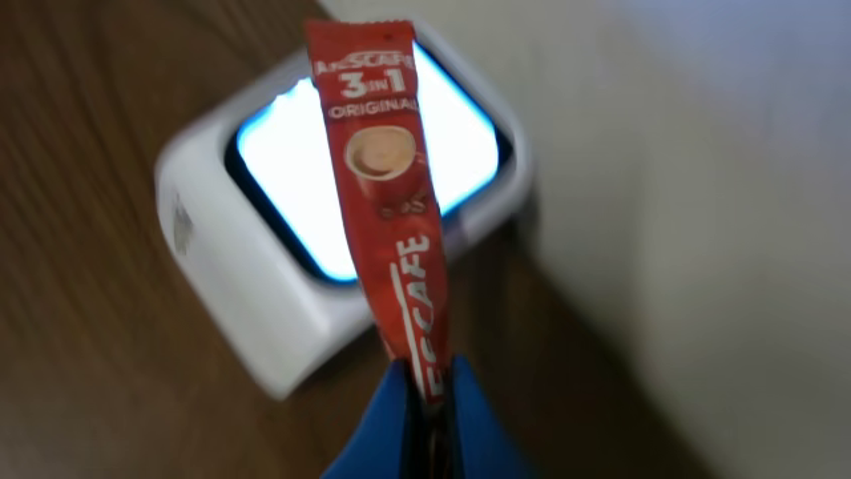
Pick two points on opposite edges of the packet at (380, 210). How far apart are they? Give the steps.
Real size ≈ 2.1 cm
Endpoints: (344, 216), (434, 203)
Size in the image = √((434 − 344)² + (216 − 203)²) = 91 px
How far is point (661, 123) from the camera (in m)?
0.159
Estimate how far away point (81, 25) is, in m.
0.219
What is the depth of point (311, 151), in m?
0.142
